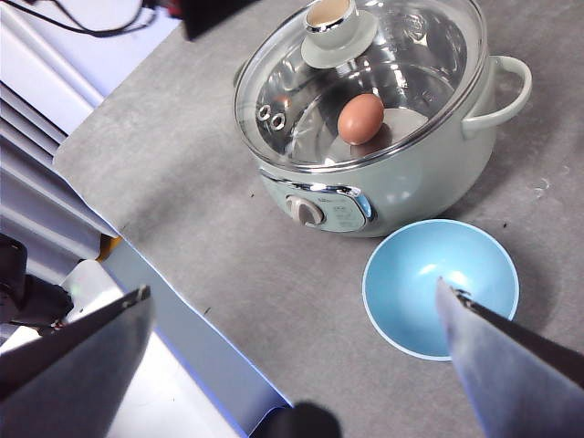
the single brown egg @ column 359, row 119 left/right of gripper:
Right
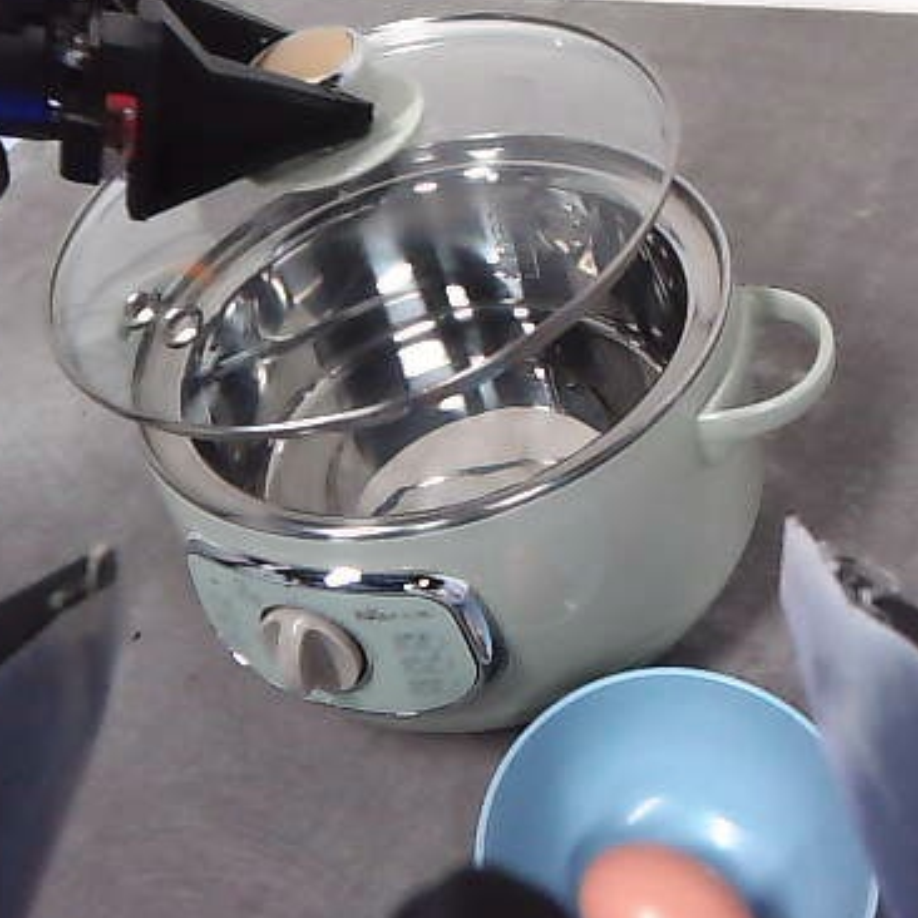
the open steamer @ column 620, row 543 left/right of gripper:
Right
